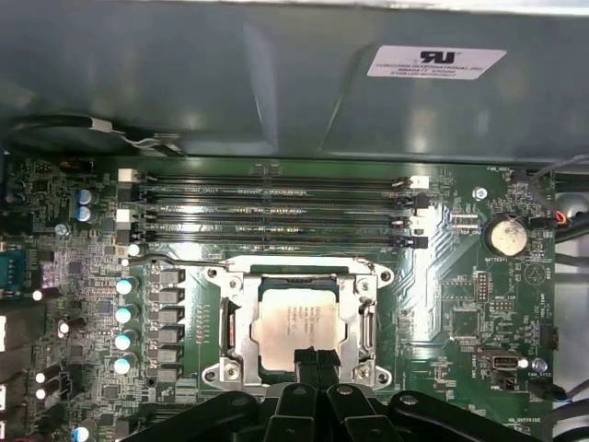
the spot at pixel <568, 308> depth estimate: 21.8 centimeters.
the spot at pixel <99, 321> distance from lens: 19.8 centimeters.
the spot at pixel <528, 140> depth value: 16.1 centimeters.
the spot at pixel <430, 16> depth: 7.3 centimeters.
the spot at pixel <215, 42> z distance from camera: 8.9 centimeters.
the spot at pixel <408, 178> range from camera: 19.0 centimeters.
